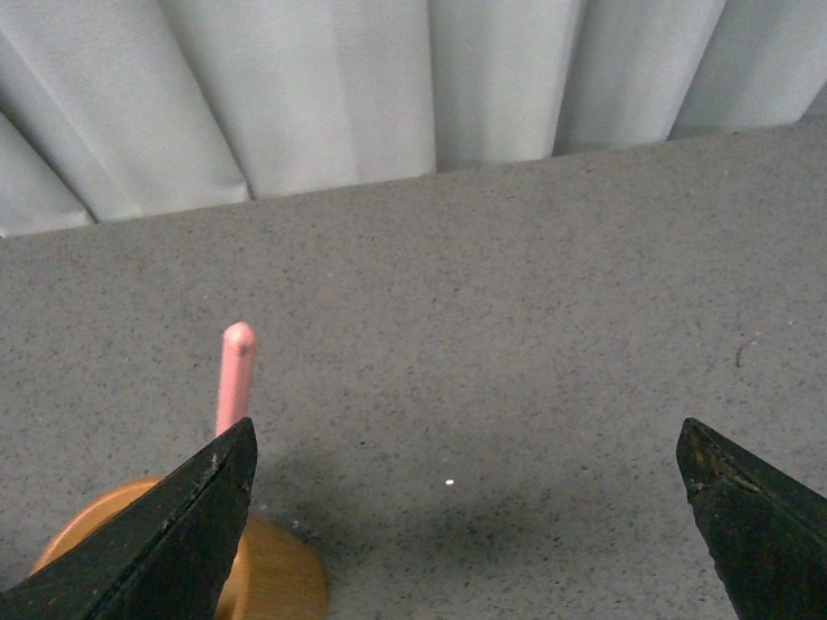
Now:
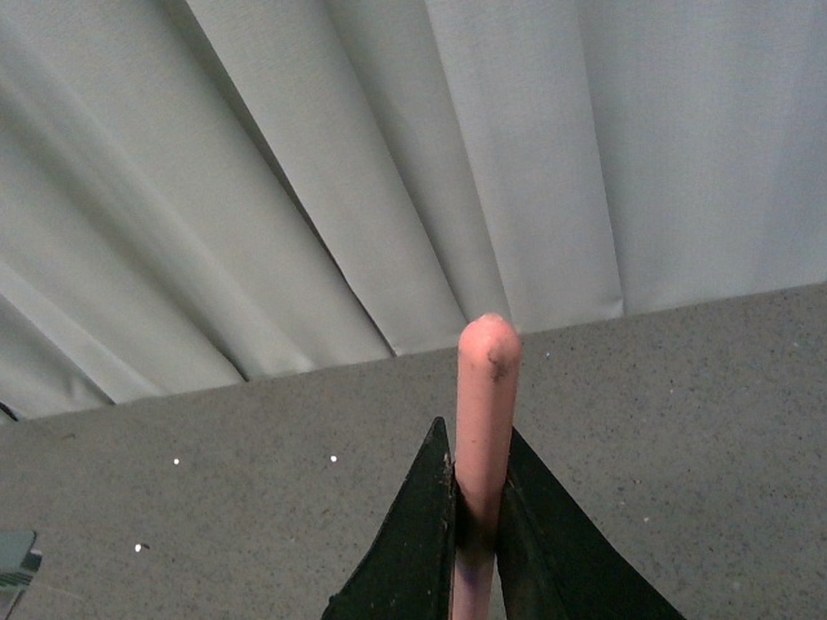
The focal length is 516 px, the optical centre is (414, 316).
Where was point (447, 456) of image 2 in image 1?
on the gripper
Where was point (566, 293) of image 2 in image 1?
[172, 171]
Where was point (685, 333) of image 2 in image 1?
[293, 218]
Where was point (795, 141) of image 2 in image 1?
[346, 23]
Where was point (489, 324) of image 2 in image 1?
moved
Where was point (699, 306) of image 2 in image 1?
[313, 193]
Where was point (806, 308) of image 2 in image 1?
[396, 197]
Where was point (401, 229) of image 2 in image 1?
out of view
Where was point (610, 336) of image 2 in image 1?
[227, 219]
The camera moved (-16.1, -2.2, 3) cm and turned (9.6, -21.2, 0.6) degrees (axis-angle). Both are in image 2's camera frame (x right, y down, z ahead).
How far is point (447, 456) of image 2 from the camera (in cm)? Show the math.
Match in image 1: it moves with the camera, so can't triangulate
Depth ~ 8.4 cm
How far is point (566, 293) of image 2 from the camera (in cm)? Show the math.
Match in image 1: (172, 171)
Lens distortion: small
Corrected for the turn = (172, 171) rotated by (-9.6, 21.2, -0.6) degrees = (382, 272)
Disparity in x = 382 - 566 = -184 px
Pixels from centre = 382 - 414 = -32 px
Depth = (focal length * move right - pixels from centre * move ahead) / disparity = (516 * (-16.1) - (-32) * 3) / (-184) = (-8307.6 - (-96)) / (-184) = -8211.6 / (-184) = 44.6 cm
